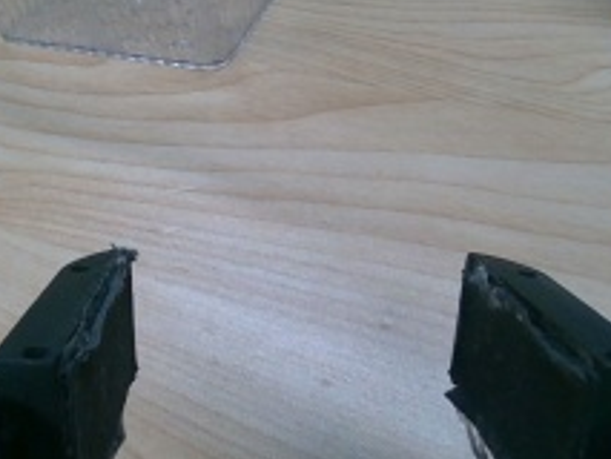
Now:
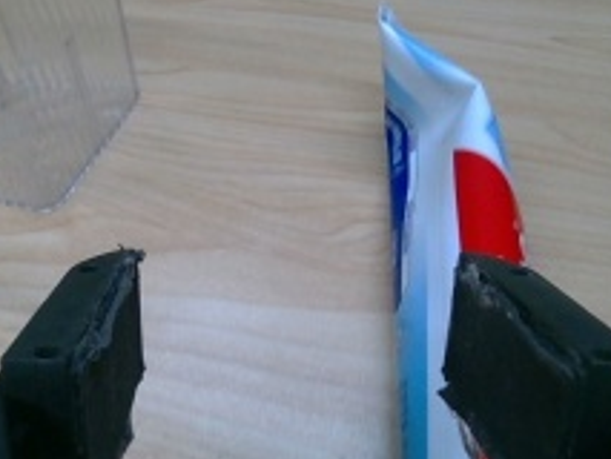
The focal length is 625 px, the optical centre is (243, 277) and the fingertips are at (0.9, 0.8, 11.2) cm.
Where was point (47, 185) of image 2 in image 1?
[209, 43]
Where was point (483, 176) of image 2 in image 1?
out of view
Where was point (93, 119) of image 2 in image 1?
out of view
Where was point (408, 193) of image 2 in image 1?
out of view
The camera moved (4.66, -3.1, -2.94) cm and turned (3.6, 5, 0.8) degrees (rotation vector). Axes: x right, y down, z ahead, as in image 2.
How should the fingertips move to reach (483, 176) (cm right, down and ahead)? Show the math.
Same point in image 1: out of view, so can't triangulate
Depth ≈ 17.5 cm
Right of the camera = (x − centre x) × depth ÷ focal length = (483 − 243) × 17.5 ÷ 625 = 6.7 cm
Down from the camera = (y − centre y) × depth ÷ focal length = (176 − 277) × 17.5 ÷ 625 = -2.8 cm
Offset = (right, down, depth) − fingertips = (6.7, -2.8, 17.5) − (0.9, 0.8, 11.2) = (5.8, -3.6, 6.3) cm
Is that point where the fingertips would close? no
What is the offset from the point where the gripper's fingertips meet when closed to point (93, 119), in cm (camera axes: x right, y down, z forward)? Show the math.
Same point in image 1: out of view, so can't triangulate
Depth ≈ 24.6 cm
Right of the camera = (x − centre x) × depth ÷ focal length = (93 − 243) × 24.6 ÷ 625 = -5.9 cm
Down from the camera = (y − centre y) × depth ÷ focal length = (119 − 277) × 24.6 ÷ 625 = -6.2 cm
Offset = (right, down, depth) − fingertips = (-5.9, -6.2, 24.6) − (0.9, 0.8, 11.2) = (-6.8, -7.0, 13.4) cm
Is that point where the fingertips would close? no
